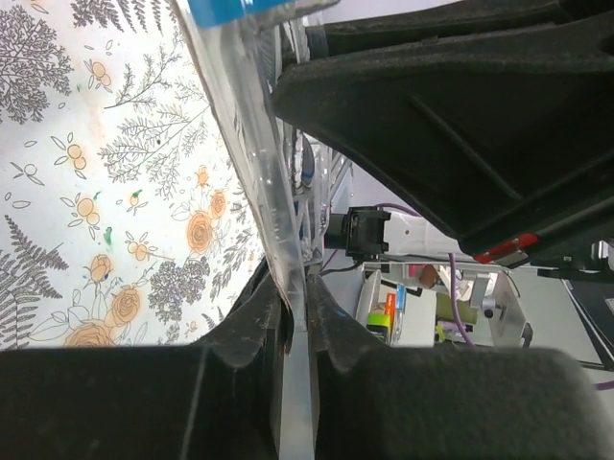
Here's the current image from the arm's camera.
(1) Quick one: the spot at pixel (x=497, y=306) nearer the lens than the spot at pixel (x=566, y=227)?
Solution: No
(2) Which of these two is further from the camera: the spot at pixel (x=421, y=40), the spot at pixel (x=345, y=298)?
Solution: The spot at pixel (x=345, y=298)
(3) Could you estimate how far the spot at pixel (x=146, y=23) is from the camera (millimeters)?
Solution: 291 millimeters
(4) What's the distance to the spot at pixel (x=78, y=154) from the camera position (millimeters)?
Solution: 244 millimeters
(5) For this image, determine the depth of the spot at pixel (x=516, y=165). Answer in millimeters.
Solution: 112 millimeters
